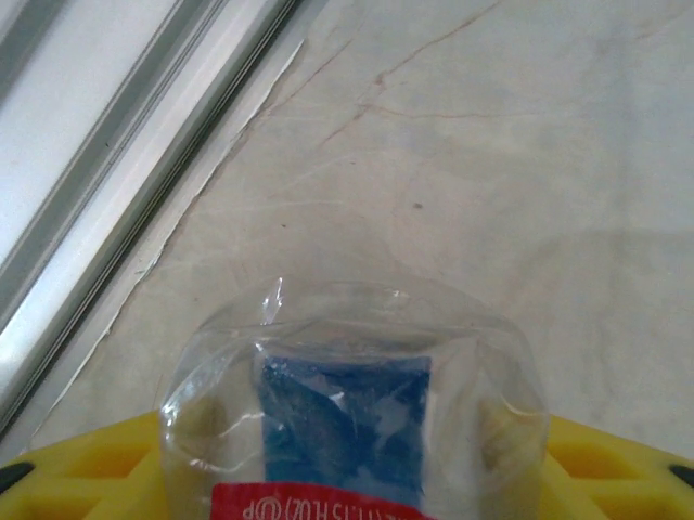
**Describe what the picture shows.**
A clear plastic container with a blue patch and red printed strip sits between yellow gripper fingers, above a pale veined floor beside a silver metal track.

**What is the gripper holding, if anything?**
A clear plastic container

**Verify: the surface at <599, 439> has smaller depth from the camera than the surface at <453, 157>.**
Yes

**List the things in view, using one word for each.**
Container, gripper, floor, rail

